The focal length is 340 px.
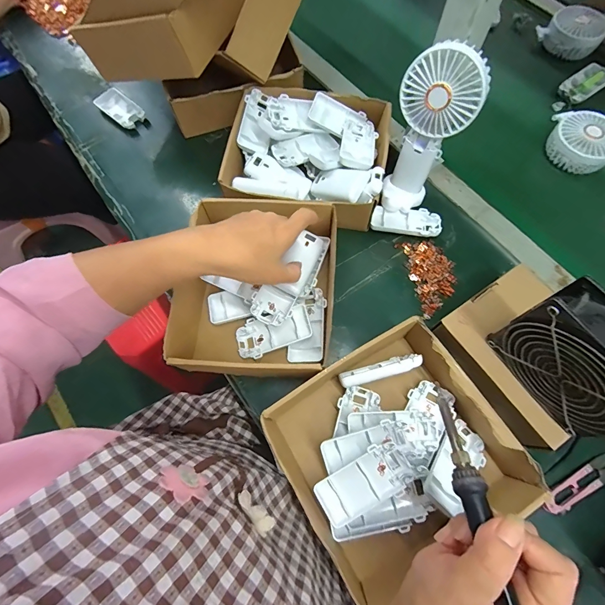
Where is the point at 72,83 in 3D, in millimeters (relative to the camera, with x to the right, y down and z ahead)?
(-415, -396, 605)

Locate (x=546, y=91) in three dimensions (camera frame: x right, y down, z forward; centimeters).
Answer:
(40.9, -35.4, 56.2)

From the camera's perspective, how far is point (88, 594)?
0.177m

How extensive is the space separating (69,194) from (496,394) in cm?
103.0

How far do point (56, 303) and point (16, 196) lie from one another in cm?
72.9

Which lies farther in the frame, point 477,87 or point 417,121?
point 417,121

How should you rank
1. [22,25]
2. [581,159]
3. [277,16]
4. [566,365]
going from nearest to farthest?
[566,365]
[277,16]
[581,159]
[22,25]

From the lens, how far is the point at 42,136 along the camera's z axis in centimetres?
88.6

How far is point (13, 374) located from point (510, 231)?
1.882 feet

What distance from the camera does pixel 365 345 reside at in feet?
1.156

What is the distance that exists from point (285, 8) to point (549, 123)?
0.431 metres

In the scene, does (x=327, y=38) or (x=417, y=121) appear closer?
(x=417, y=121)

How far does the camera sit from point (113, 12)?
0.402m

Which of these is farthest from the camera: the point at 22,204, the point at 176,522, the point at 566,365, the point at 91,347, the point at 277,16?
the point at 22,204

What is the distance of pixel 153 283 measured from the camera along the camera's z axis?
1.063ft

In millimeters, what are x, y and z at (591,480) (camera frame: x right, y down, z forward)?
(312, 192, 362)

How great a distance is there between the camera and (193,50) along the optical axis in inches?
16.43

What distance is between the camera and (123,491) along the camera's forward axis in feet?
0.755

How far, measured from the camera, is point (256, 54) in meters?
0.448

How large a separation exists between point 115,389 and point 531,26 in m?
1.453

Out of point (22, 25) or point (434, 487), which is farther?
point (22, 25)

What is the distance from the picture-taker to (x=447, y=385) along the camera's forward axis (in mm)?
385

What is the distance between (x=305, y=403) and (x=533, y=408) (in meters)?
0.244
